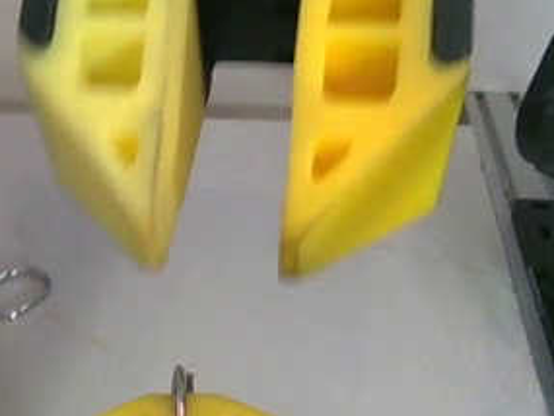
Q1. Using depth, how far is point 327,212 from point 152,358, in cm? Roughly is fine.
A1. The segment joining point 327,212 and point 152,358 has a length of 33 centimeters.

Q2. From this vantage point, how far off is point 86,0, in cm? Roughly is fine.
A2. The camera is separated from point 86,0 by 12 centimeters.

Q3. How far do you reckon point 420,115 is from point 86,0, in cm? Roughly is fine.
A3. The straight-line distance between point 420,115 and point 86,0 is 5 centimeters.

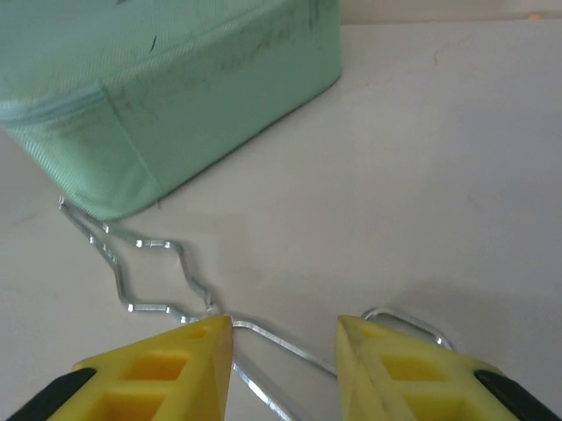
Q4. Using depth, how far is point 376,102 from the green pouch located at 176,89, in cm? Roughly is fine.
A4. The segment joining point 376,102 and the green pouch located at 176,89 has a length of 15 centimeters.

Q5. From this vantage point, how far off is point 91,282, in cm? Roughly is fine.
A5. The camera is separated from point 91,282 by 20 centimeters.

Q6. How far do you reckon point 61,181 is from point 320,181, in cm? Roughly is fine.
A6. The straight-line distance between point 61,181 and point 320,181 is 16 centimeters.

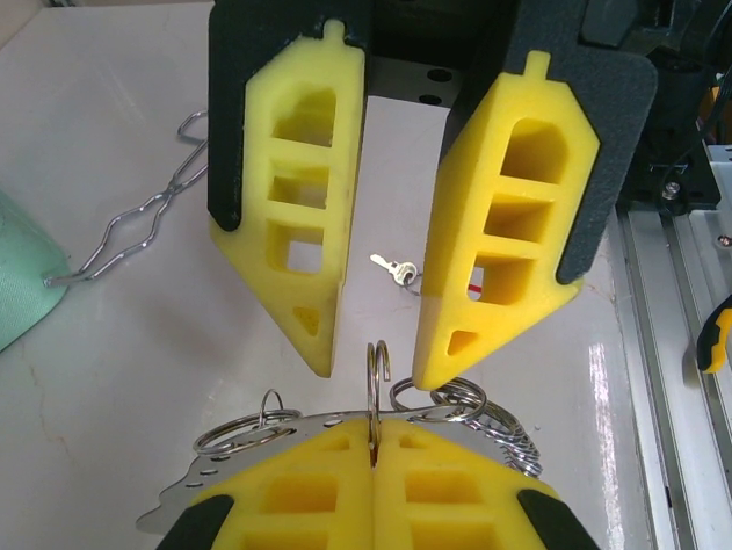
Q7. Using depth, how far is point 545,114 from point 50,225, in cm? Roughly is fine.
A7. The segment joining point 545,114 and point 50,225 has a length of 44 centimeters.

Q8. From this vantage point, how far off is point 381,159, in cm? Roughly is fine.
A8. The camera is separated from point 381,159 by 40 centimeters.

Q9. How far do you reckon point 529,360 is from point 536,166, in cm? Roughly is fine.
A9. The straight-line distance between point 529,360 and point 536,166 is 22 centimeters.

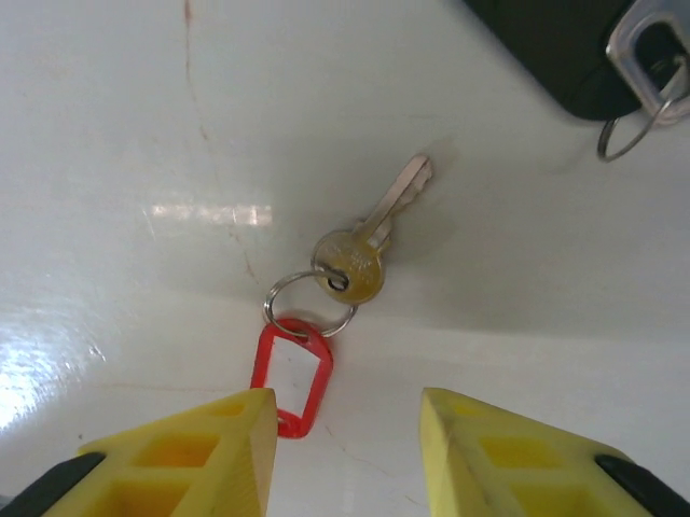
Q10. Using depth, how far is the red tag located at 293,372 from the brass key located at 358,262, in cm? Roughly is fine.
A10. The segment joining the red tag located at 293,372 and the brass key located at 358,262 has a length of 4 centimeters.

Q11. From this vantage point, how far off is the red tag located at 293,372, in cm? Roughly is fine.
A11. The camera is separated from the red tag located at 293,372 by 12 centimeters.

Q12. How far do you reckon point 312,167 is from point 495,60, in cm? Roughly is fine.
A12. The straight-line distance between point 312,167 and point 495,60 is 4 centimeters.

